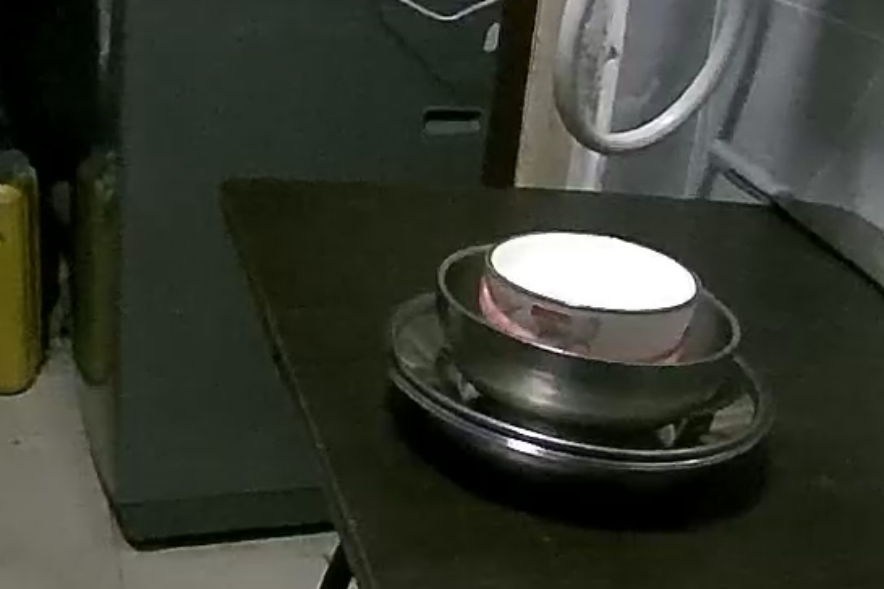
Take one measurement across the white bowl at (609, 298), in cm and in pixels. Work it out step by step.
Physical size ~ 8.2 cm
Edge pixels: (484, 273), (692, 314)
Size in pixels = sqrt((692 - 484)**2 + (314 - 273)**2) = 212 px
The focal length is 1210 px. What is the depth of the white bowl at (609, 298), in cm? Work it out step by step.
Distance = focal length * physical size / size in pixels = 1210 * 8.2 / 212 = 46.8 cm
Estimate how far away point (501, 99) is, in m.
1.122
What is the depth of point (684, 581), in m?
0.411
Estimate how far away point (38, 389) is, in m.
1.965
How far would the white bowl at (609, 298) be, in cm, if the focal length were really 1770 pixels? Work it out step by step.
Distance = focal length * physical size / size in pixels = 1770 * 8.2 / 212 = 68.5 cm
